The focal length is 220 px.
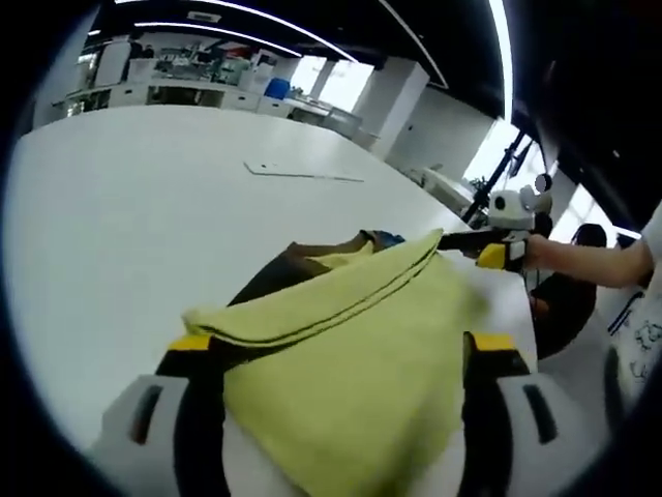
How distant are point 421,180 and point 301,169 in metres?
3.054

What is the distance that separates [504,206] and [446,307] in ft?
0.625

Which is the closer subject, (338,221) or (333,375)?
(333,375)

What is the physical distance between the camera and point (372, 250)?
0.888ft

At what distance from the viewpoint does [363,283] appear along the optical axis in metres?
0.202

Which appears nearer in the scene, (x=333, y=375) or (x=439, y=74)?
(x=333, y=375)

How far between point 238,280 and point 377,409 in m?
0.142

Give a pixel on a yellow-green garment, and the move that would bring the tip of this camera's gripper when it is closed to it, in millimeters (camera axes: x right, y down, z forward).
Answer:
(352, 342), offset (12, 26, 30)

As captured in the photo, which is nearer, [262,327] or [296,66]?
[262,327]

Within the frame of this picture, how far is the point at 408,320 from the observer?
199 millimetres

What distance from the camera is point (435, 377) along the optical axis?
153 mm

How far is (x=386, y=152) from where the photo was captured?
14.560 ft

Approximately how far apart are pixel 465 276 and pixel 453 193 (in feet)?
6.339

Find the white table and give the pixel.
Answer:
(124, 207)

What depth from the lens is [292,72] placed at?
17.700 ft

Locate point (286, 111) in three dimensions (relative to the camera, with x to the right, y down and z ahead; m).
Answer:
(-0.609, -1.469, 2.078)

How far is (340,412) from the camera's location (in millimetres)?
104

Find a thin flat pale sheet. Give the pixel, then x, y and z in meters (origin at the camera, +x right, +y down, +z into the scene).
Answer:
(300, 171), at (-0.076, -0.135, 0.395)

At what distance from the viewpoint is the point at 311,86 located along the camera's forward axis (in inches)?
215.03

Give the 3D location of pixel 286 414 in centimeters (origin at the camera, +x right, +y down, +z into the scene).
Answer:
(-3.1, 9.7, 9.1)
